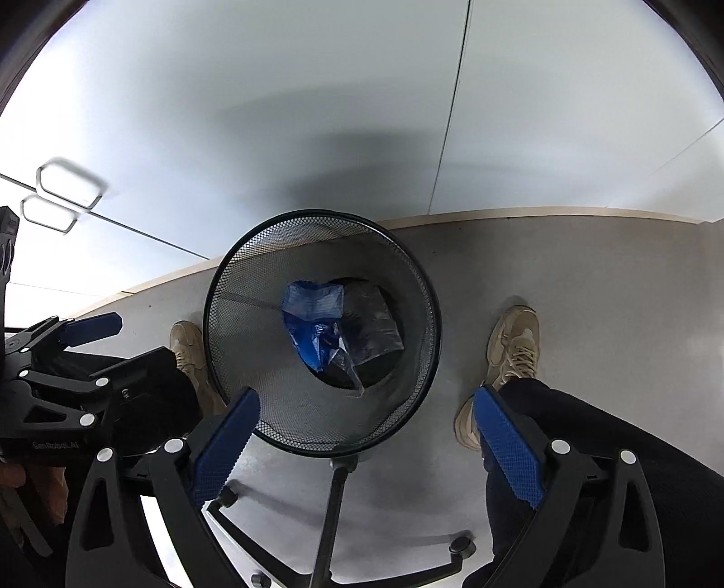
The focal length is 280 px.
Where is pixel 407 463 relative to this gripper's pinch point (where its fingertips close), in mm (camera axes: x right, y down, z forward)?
(90, 285, 398)

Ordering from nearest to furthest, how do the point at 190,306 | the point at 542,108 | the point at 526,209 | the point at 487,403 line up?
1. the point at 487,403
2. the point at 542,108
3. the point at 526,209
4. the point at 190,306

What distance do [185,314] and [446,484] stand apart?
715mm

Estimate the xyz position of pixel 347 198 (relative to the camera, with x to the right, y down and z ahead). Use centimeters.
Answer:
(-2.1, -14.6, 33.7)

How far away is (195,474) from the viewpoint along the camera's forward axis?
5.7cm

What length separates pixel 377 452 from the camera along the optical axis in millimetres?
536

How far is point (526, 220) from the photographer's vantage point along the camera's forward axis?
0.501 m

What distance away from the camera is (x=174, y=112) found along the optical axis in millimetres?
124

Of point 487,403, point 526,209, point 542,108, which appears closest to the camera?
point 487,403

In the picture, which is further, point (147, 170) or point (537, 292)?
point (537, 292)

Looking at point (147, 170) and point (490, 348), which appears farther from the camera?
point (490, 348)

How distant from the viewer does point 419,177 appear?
0.305 m

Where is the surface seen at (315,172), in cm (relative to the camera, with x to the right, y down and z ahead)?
(-5.1, -14.7, 26.4)

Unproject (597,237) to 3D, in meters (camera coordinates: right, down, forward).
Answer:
(0.565, -0.181, 0.481)

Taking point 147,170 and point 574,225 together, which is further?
point 574,225

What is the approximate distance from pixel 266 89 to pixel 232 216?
0.206 metres

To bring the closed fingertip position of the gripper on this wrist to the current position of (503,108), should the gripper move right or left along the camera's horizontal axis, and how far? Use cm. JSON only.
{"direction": "right", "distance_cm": 12.1}

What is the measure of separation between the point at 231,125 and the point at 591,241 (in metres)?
0.718

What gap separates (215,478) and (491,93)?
11.34 inches

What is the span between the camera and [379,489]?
1.746ft

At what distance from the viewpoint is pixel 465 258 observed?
51.5cm

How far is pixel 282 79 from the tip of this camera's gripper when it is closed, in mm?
200

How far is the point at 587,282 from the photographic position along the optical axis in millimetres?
483

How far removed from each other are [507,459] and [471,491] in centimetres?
59.5

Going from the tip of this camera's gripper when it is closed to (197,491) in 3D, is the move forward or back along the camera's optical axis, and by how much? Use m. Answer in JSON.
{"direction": "back", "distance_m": 0.075}

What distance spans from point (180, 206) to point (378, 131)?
0.228m

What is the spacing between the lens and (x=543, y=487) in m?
0.053
